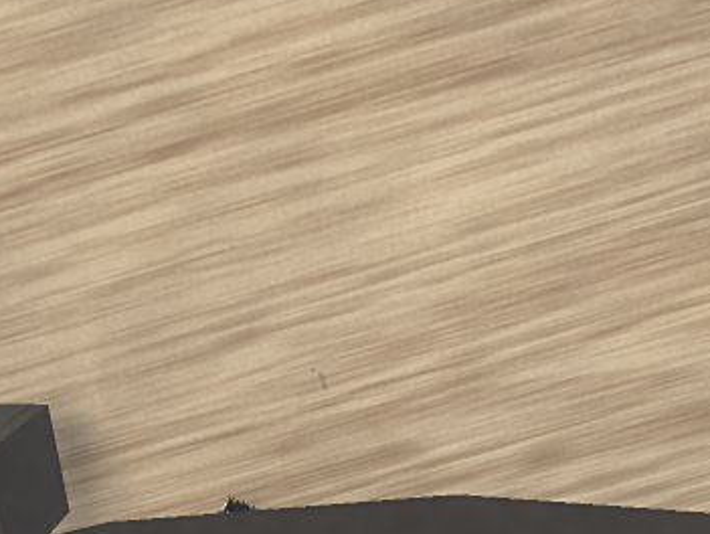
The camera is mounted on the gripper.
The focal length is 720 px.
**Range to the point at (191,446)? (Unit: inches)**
4.3

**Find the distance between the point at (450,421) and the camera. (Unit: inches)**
4.1

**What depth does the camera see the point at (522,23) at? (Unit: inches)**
3.6

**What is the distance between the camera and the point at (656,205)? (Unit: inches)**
3.7

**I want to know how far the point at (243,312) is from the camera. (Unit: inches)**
4.1

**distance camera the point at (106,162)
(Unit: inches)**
3.9

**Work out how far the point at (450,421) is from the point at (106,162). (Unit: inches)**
2.3

